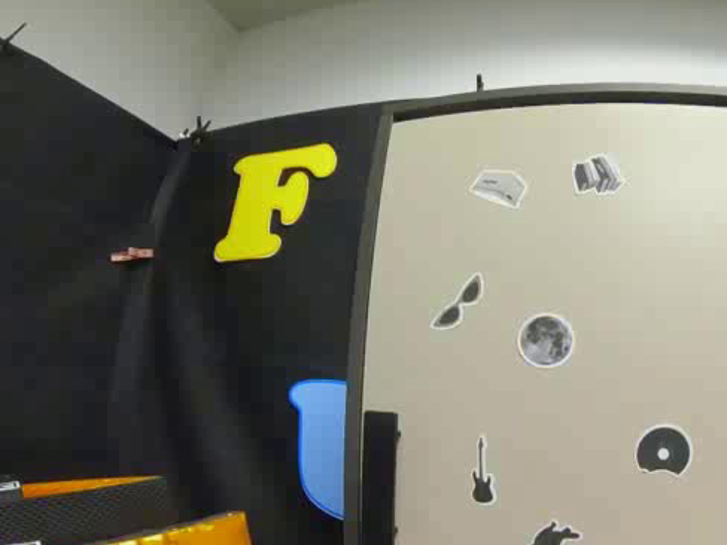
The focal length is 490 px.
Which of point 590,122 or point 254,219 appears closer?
point 590,122

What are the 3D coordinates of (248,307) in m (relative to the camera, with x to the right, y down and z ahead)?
(-0.236, 0.072, 0.953)

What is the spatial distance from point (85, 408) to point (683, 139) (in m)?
1.168

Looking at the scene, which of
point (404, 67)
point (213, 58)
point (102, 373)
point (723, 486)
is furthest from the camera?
point (213, 58)

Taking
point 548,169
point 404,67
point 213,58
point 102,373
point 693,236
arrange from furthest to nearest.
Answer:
point 213,58 → point 404,67 → point 102,373 → point 548,169 → point 693,236

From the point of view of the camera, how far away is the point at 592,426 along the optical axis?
306mm

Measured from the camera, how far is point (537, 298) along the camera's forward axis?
1.176 feet

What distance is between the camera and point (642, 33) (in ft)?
3.549

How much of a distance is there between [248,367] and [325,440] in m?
0.231

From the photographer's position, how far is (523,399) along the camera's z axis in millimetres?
335

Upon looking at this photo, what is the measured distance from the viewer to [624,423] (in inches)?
11.66

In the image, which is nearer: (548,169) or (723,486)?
(723,486)

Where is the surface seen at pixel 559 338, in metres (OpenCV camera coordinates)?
(0.149, 0.055, 0.339)

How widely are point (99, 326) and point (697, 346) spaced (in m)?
1.128

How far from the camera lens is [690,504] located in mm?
251

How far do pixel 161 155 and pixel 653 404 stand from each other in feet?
4.435

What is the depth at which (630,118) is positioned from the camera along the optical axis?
38.5cm

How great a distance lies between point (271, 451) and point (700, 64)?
1507 millimetres

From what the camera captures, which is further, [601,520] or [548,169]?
[548,169]

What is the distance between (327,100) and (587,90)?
112.3 cm

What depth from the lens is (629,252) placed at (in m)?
0.341

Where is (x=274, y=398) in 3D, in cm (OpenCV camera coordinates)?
(-17.4, 25.8, 86.2)

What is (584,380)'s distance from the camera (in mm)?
321
